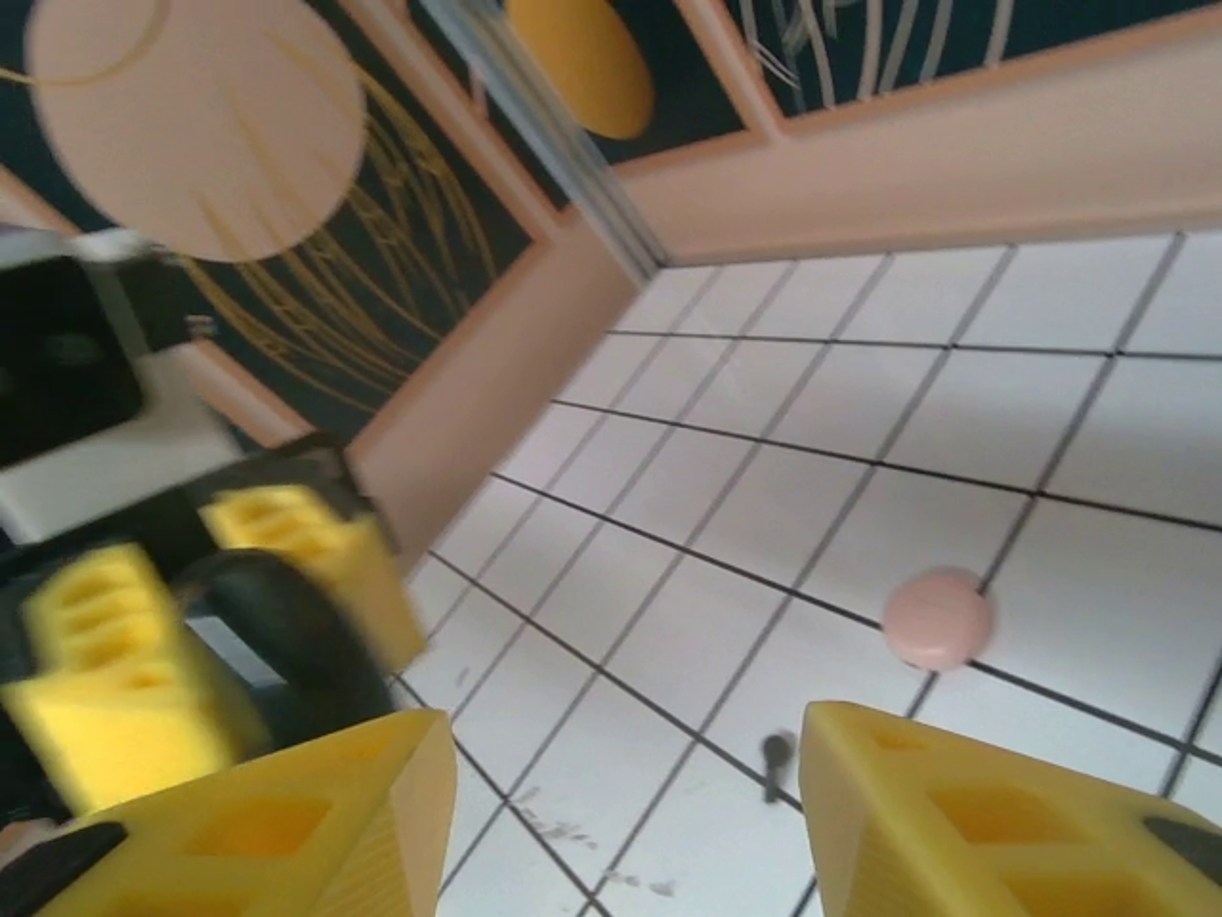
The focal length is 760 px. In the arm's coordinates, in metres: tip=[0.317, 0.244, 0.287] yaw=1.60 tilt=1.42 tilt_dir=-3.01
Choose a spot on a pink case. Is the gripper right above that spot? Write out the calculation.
Pink case: at (936, 618)
Spot straight below the gripper: below the picture
Error right in the picture ≈ 0.020 m
Error up in the picture ≈ 0.193 m
Picture right, in the arm's axes = (cos(yaw), sin(yaw)) = (cos(1.60), sin(1.60)) = (-0.029, 1.000)
Picture up, in the arm's axes = (-sin(yaw), cos(yaw)) = (-1.000, -0.029)
Move = error right × picture right + error up × picture up = 0.020 × (-0.029, 1.000) + 0.193 × (-1.000, -0.029) = (-0.194, 0.014) m
Target = tip + move = (0.317, 0.244) + (-0.194, 0.014) = (0.123, 0.258) m
Length of the move = √((-0.194)² + 0.014²) = 0.195 m
Lined up (within 0.02 m)? 0.195 ≥ 0.02, so no
